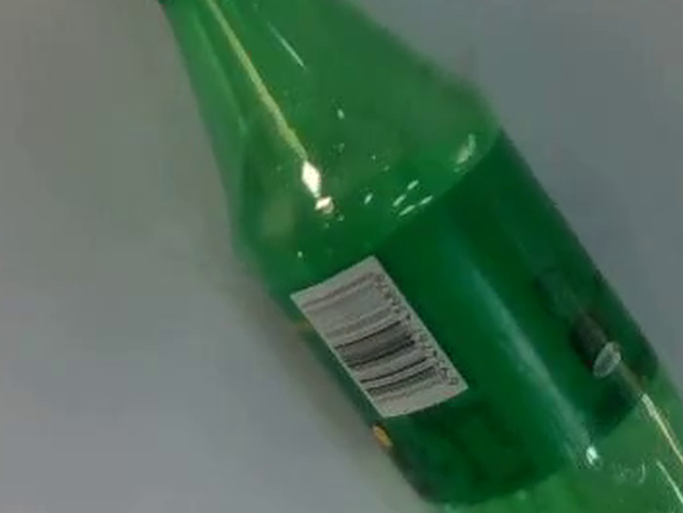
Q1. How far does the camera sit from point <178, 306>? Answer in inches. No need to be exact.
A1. The camera is 11 in from point <178, 306>.

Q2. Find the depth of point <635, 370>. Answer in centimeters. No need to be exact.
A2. Estimated at 25 cm.

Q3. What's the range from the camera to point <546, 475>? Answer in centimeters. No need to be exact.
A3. It's about 25 cm away.

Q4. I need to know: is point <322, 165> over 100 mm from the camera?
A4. yes

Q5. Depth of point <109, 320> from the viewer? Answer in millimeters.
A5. Around 265 mm.

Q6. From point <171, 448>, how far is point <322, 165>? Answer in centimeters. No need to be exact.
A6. About 8 cm apart.

